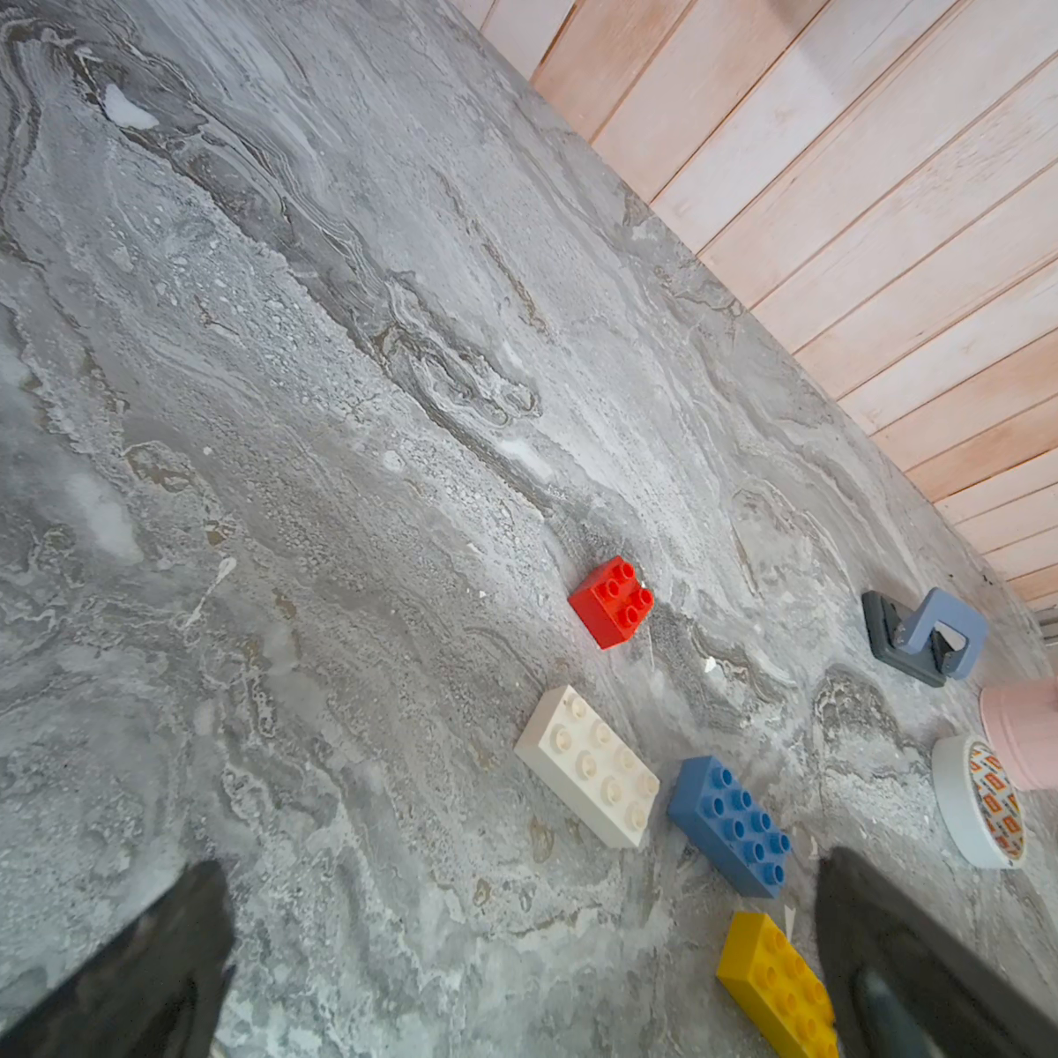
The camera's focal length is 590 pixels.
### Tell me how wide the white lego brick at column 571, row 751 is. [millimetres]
35 millimetres.

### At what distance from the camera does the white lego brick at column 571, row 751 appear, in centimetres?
24.9 centimetres.

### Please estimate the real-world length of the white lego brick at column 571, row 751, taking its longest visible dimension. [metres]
0.067 metres.

